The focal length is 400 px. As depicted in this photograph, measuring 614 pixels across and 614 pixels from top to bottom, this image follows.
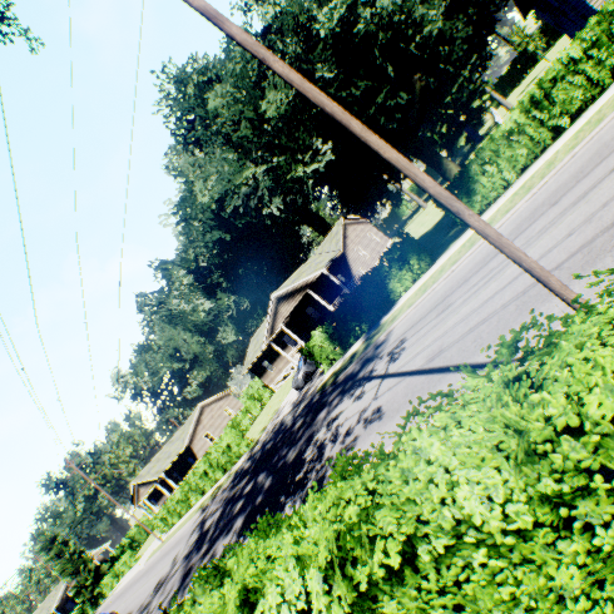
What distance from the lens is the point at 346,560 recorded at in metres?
3.61

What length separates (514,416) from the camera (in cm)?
267

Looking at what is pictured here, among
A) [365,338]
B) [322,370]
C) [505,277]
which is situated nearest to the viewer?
[505,277]

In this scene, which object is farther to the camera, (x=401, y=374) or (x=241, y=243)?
(x=241, y=243)

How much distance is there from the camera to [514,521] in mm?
2724

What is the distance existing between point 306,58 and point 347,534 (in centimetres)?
1541

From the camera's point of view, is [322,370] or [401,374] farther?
[322,370]

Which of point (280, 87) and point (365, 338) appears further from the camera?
point (365, 338)

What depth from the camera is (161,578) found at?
82.2 feet

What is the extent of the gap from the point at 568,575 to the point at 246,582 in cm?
304

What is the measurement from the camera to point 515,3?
27181 mm

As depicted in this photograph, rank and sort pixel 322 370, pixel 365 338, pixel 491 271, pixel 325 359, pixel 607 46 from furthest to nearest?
pixel 322 370, pixel 325 359, pixel 365 338, pixel 607 46, pixel 491 271

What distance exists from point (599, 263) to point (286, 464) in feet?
45.5

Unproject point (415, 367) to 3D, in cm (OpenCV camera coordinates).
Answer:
(308, 171, 1158)

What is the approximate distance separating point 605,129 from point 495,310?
282 inches

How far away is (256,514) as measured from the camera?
15.6m

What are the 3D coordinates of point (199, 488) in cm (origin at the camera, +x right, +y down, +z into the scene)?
(-1007, 1683, 3799)

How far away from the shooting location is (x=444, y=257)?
1831 centimetres

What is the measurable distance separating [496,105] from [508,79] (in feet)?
12.9

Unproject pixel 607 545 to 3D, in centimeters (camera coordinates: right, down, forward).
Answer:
(177, 141, 245)

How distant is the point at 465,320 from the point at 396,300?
439 inches

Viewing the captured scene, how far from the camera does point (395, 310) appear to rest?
1958 cm

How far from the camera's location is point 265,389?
50.0 m
